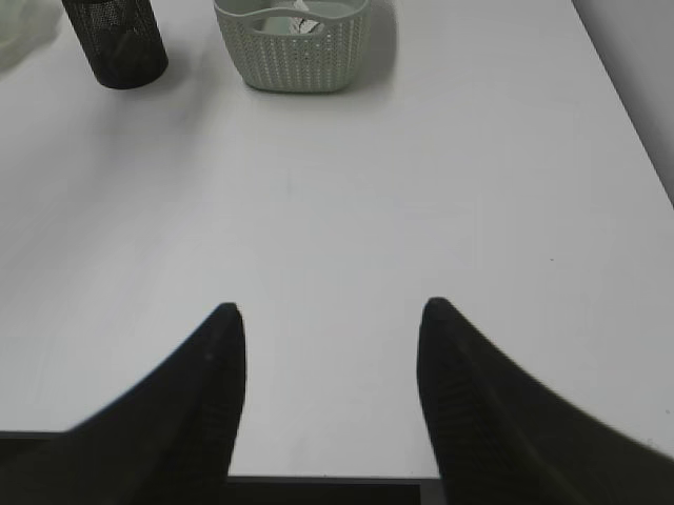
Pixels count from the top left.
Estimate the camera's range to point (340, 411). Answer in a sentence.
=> From the viewpoint of this photo, point (340, 411) is 32.9cm away.
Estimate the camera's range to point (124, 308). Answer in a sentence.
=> From the viewpoint of this photo, point (124, 308) is 37.9cm away.
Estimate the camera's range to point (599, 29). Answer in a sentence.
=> From the viewpoint of this photo, point (599, 29) is 58.8cm away.
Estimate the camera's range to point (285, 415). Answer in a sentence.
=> From the viewpoint of this photo, point (285, 415) is 32.9cm away.
